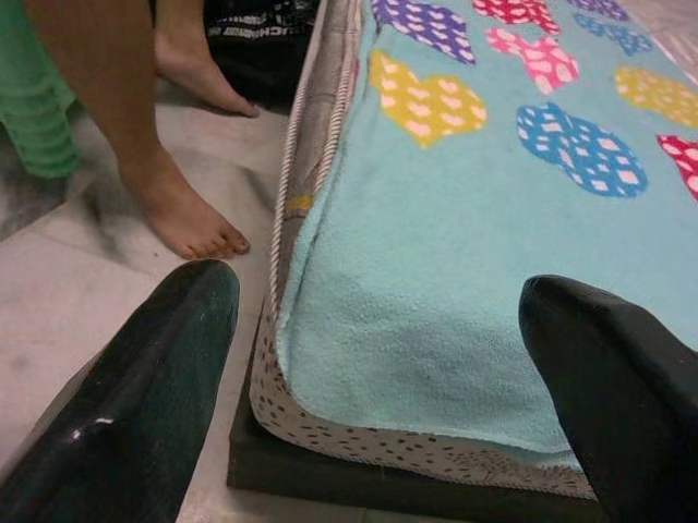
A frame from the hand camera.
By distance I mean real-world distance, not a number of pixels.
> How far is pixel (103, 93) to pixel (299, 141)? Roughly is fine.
~33 centimetres
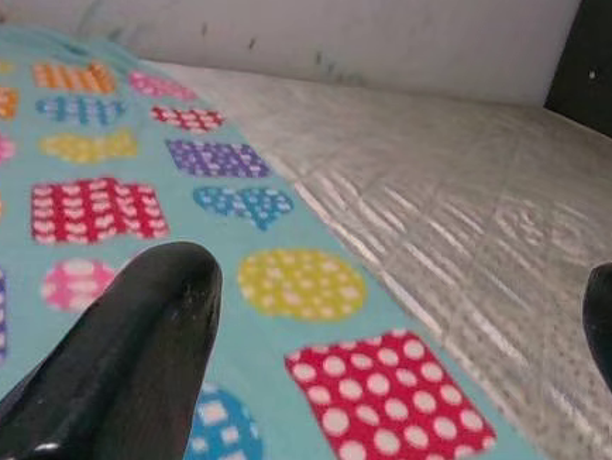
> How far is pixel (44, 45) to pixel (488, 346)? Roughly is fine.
~102 centimetres
